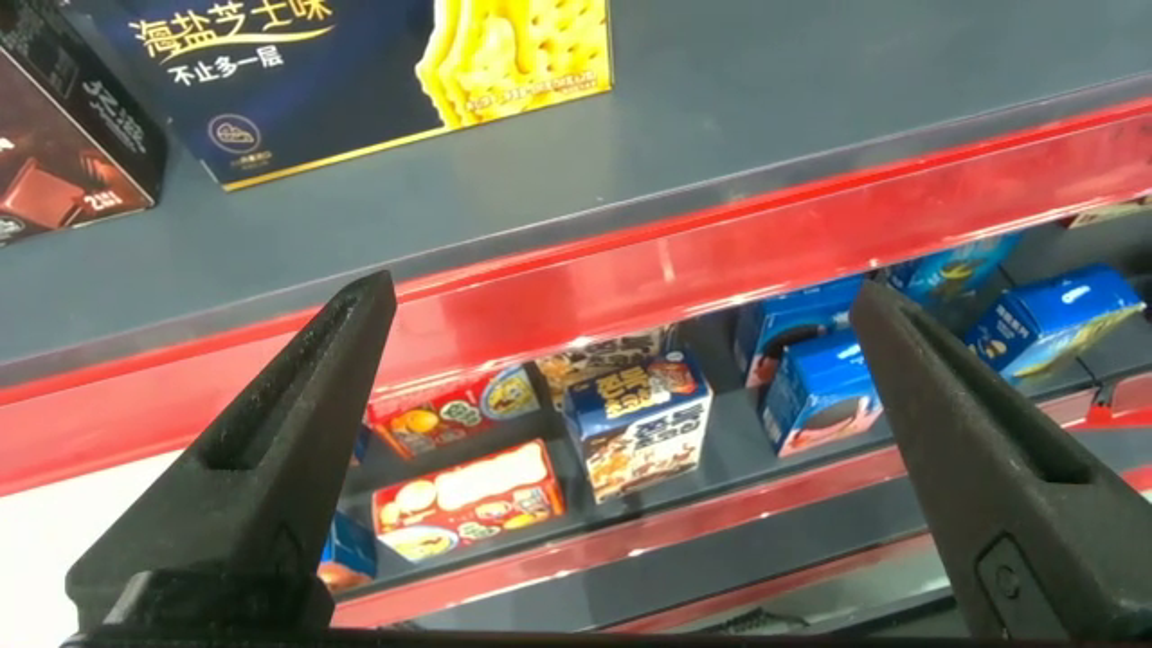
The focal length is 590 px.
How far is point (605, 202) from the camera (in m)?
0.200
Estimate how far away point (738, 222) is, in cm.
20.4
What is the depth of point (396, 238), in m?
0.200
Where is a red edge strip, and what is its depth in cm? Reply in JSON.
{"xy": [539, 324], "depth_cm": 21.1}
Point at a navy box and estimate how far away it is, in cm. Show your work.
Location: (342, 72)
Edges: (146, 95), (594, 95)
Apparent span = 594 - 146 = 448 px
Real span ≈ 15.1 cm
Distance = focal length × real span / apparent span = 590 × 15.1 / 448 = 19.9 cm
